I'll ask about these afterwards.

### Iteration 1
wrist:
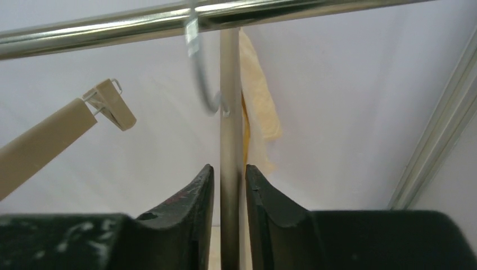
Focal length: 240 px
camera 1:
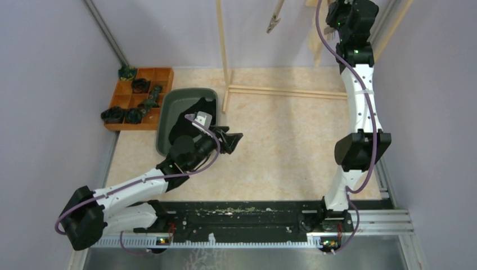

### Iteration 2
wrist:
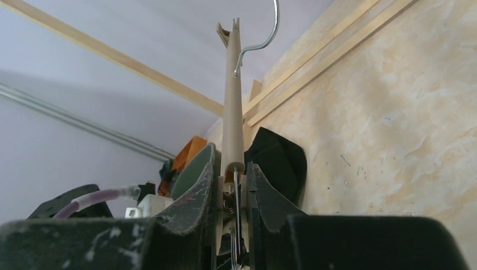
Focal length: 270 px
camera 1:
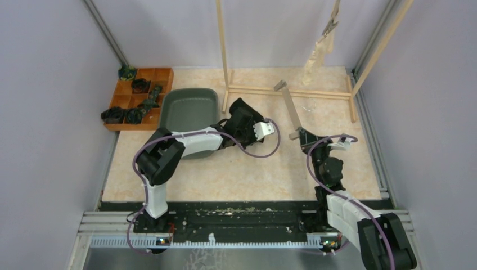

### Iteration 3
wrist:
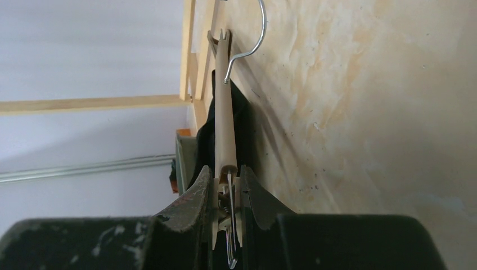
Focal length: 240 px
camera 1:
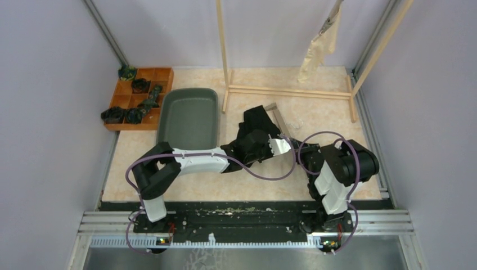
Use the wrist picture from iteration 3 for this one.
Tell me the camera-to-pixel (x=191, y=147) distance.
51.9 cm
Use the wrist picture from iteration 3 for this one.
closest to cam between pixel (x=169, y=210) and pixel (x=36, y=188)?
Pixel (x=169, y=210)
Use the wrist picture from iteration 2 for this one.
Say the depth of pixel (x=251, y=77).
70.4 cm
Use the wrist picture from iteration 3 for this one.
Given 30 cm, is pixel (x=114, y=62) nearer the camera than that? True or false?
False
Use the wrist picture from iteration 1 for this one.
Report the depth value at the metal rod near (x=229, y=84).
13.6 cm
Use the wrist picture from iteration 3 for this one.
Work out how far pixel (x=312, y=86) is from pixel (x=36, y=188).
110.0 cm
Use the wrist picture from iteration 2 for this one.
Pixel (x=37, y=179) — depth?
81.6 cm
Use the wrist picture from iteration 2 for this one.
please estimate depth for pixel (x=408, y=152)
24.5 cm
